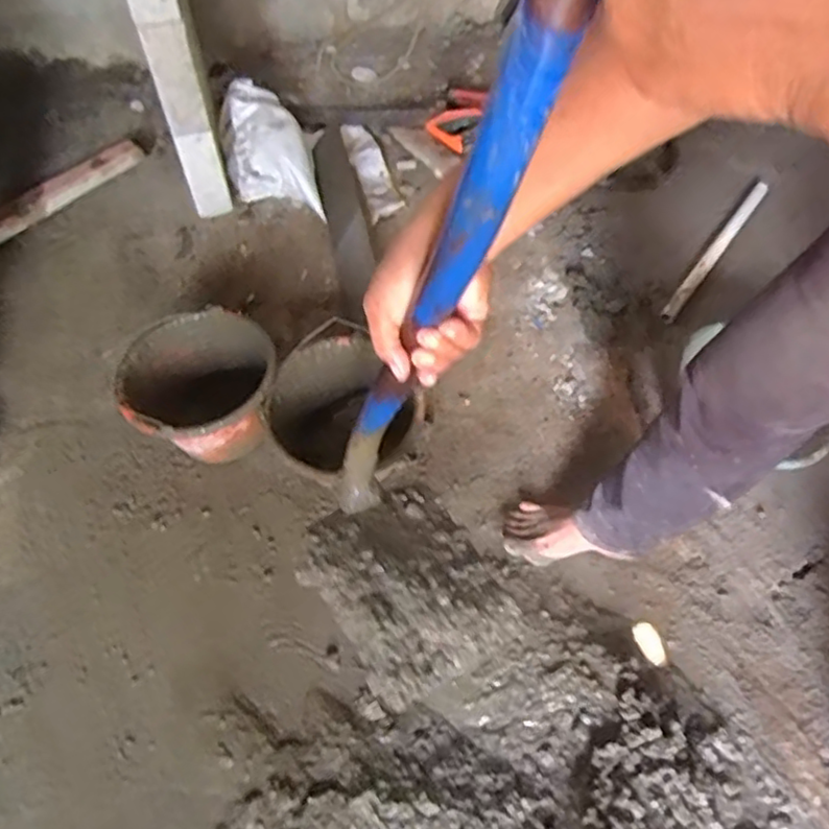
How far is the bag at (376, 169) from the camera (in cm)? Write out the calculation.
Edges: (354, 124), (388, 217)
Real size ~ 21.9 cm
Apparent size = sqrt((388 - 354)**2 + (217 - 124)**2) = 99 px
Focal length ~ 670 px
Distance = focal length * real size / apparent size = 670 * 21.9 / 99 = 148.2 cm
